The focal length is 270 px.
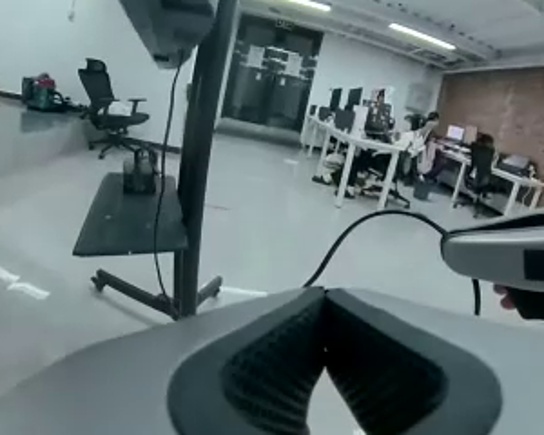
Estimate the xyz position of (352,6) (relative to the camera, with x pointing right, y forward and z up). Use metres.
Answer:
(1.157, 3.302, 3.248)

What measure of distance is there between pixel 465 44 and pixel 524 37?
1091 millimetres

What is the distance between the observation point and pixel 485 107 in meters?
3.72

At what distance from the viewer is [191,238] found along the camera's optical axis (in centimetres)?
74.8

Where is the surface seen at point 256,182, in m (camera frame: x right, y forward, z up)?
(-0.183, 3.159, 0.400)

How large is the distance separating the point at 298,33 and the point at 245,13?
1103 mm

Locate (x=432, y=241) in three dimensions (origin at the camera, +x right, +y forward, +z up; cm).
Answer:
(151.6, 237.8, -28.8)

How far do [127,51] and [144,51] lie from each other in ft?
0.75

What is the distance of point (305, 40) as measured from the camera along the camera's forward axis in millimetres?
4504

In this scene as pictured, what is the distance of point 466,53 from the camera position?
374.7cm

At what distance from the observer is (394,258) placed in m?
2.03

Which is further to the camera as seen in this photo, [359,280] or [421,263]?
[421,263]

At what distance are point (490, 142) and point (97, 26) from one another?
559.8 cm

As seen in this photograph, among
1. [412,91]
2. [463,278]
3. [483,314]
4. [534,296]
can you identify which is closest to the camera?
[534,296]

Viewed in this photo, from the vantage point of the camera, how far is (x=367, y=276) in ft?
5.73

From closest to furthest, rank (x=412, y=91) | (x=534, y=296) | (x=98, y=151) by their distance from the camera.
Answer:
1. (x=534, y=296)
2. (x=98, y=151)
3. (x=412, y=91)

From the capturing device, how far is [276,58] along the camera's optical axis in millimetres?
4684

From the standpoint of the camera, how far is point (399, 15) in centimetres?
328.8

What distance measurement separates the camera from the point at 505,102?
10.755ft

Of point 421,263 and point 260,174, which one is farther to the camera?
point 260,174

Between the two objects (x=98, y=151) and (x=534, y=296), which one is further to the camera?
(x=98, y=151)

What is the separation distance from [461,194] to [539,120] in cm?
195.9

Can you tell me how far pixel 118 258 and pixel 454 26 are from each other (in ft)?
17.34
